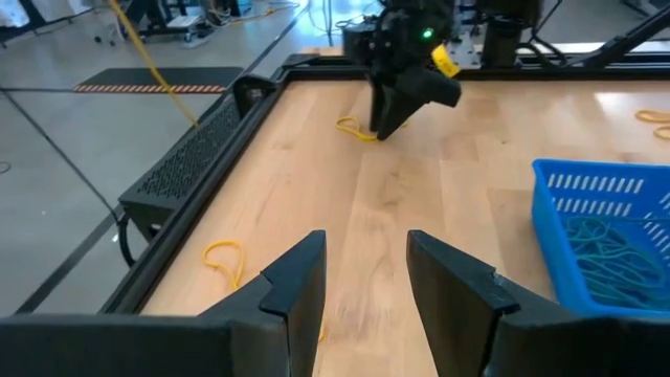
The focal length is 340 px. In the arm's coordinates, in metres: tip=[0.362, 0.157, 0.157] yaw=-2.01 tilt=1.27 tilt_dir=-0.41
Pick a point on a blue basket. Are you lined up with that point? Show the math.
Blue basket: at (582, 189)
Going straight down, the gripper lands: below the picture
Offset right in the picture: about 0.202 m
Offset up in the picture: about 0.169 m
Picture right, in the arm's axes = (cos(yaw), sin(yaw)) = (cos(-2.01), sin(-2.01)) = (-0.425, -0.905)
Picture up, in the arm's axes = (-sin(yaw), cos(yaw)) = (0.905, -0.425)
Move = offset right * picture right + offset up * picture up = 0.202 * (-0.425, -0.905) + 0.169 * (0.905, -0.425) = (0.067, -0.255) m
New position = tip + move = (0.362, 0.157) + (0.067, -0.255) = (0.429, -0.098) m
Length of the move = sqrt(0.067^2 + (-0.255)^2) = 0.264 m
Lined up (within 0.02 m)? 0.264 >= 0.02, so no
